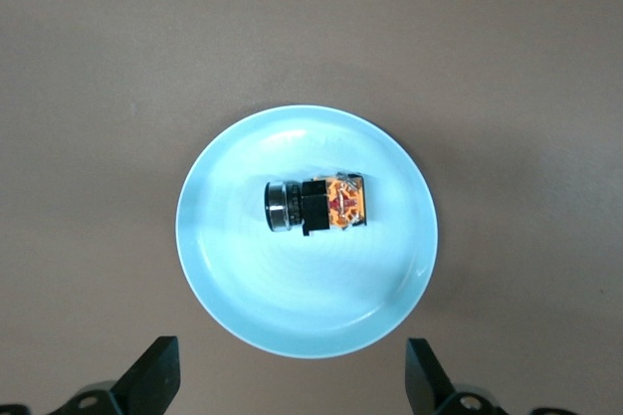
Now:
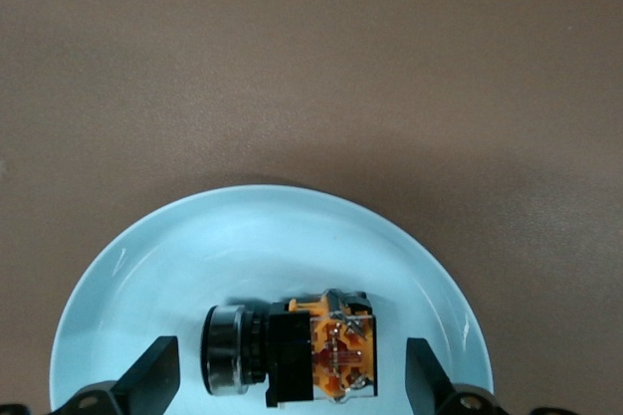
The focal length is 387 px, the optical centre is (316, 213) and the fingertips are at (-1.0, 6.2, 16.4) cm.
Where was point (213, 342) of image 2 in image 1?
[271, 200]
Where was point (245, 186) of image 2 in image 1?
[285, 106]
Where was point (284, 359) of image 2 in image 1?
[311, 206]
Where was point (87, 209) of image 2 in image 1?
[187, 130]
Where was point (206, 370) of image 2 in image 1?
[269, 216]
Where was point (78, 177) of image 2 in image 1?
[179, 111]
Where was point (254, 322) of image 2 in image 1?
[293, 188]
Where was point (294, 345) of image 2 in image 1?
[317, 197]
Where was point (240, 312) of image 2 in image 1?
[284, 185]
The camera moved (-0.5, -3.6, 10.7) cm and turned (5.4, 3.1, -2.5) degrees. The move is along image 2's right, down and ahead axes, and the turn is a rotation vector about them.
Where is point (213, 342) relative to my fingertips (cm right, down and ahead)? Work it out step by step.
Same point in image 1: (271, 200)
Lens distortion: small
Corrected for the turn = (271, 200) rotated by (-5.4, -3.1, 2.5) degrees = (249, 234)
Disparity in y = 234 - 342 = -108 px
Pixels from centre = 234 - 213 = 21 px
Depth = (focal length * move down - pixels from centre * move ahead) / disparity = (387 * (-3.6) - 21 * 10.7) / (-108) = (-1393.2 - 224.7) / (-108) = -1617.9 / (-108) = 15.0 cm
Right of the camera = (x - centre x) * depth / focal length = (213 - 316) * 15.0 / 387 = -4.0 cm
Down from the camera = (y - centre y) * depth / focal length = (342 - 213) * 15.0 / 387 = 5.0 cm
Offset = (right, down, depth) - fingertips = (-4.0, 5.0, 15.0) - (-1.0, 6.2, 16.4) = (-3.0, -1.2, -1.4) cm
Between the fingers? maybe
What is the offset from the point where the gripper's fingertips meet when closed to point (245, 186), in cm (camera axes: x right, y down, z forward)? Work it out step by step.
Same point in image 1: (285, 106)
Lens distortion: small
Corrected for the turn = (285, 106) rotated by (-5.4, -3.1, 2.5) degrees = (269, 142)
Disparity in y = 142 - 186 = -44 px
Pixels from centre = 142 - 213 = -71 px
Depth = (focal length * move down - pixels from centre * move ahead) / disparity = (387 * (-3.6) - (-71) * 10.7) / (-44) = (-1393.2 - (-759.7)) / (-44) = -633.5 / (-44) = 14.4 cm
Right of the camera = (x - centre x) * depth / focal length = (245 - 316) * 14.4 / 387 = -2.6 cm
Down from the camera = (y - centre y) * depth / focal length = (186 - 213) * 14.4 / 387 = -1.0 cm
Offset = (right, down, depth) - fingertips = (-2.6, -1.0, 14.4) - (-1.0, 6.2, 16.4) = (-1.6, -7.2, -2.0) cm
Between the fingers? no
